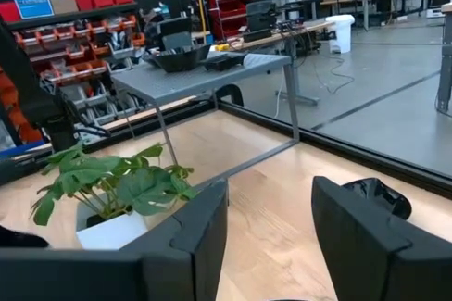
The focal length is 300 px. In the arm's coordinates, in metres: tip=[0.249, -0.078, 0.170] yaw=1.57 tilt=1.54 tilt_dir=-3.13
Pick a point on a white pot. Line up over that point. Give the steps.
White pot: pixel (112, 231)
Spot straight below the gripper: below the picture
Error right in the picture ≈ -0.177 m
Error up in the picture ≈ 0.166 m
Picture right, in the arm's axes = (cos(yaw), sin(yaw)) = (cos(1.57), sin(1.57)) = (0.001, 1.000)
Picture up, in the arm's axes = (-sin(yaw), cos(yaw)) = (-1.000, 0.001)
Move = error right · picture right + error up · picture up = -0.177 · (0.001, 1.000) + 0.166 · (-1.000, 0.001) = (-0.166, -0.177) m
Goal = tip + move = (0.249, -0.078) + (-0.166, -0.177) = (0.083, -0.255) m
Length of the move = √((-0.166)² + (-0.177)²) = 0.243 m
Already lined up (within 0.02 m)? 0.243 ≥ 0.02, so no
